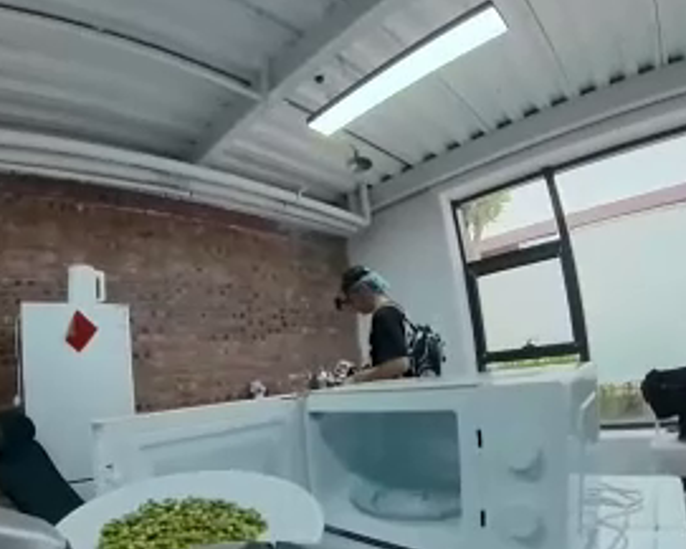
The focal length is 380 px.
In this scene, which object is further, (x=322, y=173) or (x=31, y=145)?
(x=322, y=173)

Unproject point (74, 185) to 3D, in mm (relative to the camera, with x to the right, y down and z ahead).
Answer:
(-1663, -636, 2078)

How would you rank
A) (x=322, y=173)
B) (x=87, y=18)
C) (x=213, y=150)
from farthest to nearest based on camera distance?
(x=322, y=173) > (x=213, y=150) > (x=87, y=18)

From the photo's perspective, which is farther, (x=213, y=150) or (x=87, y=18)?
(x=213, y=150)

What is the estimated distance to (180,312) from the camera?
2397 mm

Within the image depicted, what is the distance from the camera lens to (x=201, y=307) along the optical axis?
99.41 inches

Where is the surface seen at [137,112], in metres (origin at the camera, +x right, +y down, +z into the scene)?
(-1.222, -1.061, 2.137)

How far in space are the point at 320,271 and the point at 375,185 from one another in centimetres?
96.1

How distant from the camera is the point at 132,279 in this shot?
2208 millimetres

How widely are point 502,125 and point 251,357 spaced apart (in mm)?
2617

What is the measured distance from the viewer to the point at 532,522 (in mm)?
316

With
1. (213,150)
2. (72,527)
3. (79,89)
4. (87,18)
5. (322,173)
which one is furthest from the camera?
(322,173)

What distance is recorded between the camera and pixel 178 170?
88.62 inches

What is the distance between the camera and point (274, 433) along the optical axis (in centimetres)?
53.1

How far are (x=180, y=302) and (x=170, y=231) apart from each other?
51.5cm

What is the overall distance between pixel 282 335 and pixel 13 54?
100.64 inches

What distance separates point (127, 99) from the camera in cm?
201.1

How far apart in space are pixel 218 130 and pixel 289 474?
2.318 m

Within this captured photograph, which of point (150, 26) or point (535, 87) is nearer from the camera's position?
point (150, 26)

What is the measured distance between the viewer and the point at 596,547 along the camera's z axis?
38.6 centimetres

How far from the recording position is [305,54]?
6.084ft

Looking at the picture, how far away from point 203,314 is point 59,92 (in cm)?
167.7

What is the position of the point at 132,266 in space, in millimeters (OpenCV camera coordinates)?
(-1337, -88, 2233)
